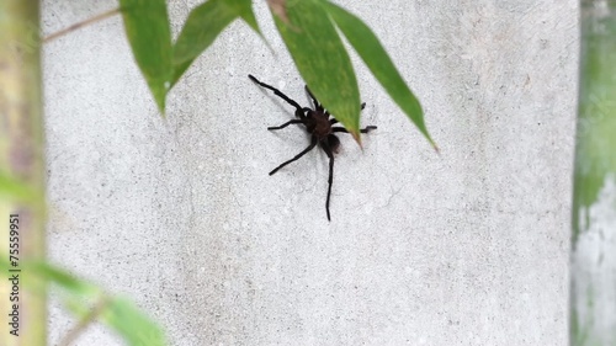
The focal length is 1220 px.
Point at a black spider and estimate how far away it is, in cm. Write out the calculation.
Pixel: (316, 131)
Edge pixels: (251, 75), (330, 219)
Apparent span = √((330 − 251)² + (219 − 75)²) = 164 px
True span ≈ 12.5 cm
Depth = focal length × true span / apparent span = 1220 × 12.5 / 164 = 93.0 cm
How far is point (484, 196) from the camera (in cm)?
101.7
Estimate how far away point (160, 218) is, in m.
0.891
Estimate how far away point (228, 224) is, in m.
0.920
